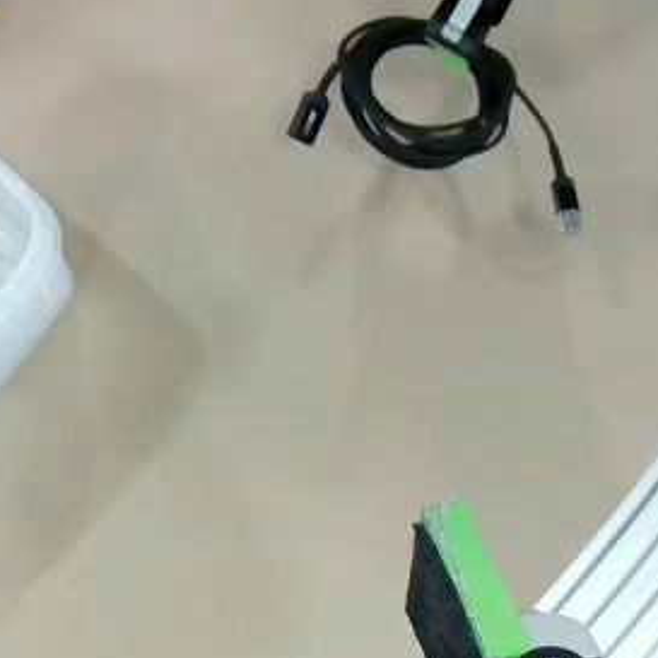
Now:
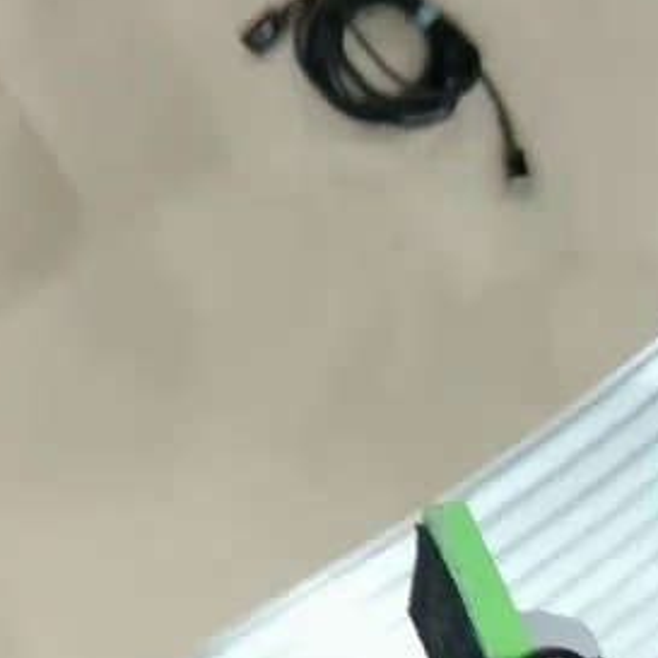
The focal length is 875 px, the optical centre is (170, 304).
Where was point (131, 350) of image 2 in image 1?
[283, 456]
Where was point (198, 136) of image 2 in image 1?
[293, 243]
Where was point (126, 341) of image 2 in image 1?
[276, 448]
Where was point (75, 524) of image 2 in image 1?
[270, 633]
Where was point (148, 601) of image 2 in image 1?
out of view
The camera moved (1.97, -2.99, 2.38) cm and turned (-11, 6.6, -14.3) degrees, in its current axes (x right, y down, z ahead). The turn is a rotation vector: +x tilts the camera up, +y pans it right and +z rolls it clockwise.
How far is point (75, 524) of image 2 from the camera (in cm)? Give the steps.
Same point in image 1: (270, 633)
Lens distortion: too large to triangulate
Depth ≈ 52.7 cm
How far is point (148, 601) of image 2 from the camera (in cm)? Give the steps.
Same point in image 1: out of view, so can't triangulate
Depth ≈ 52.1 cm
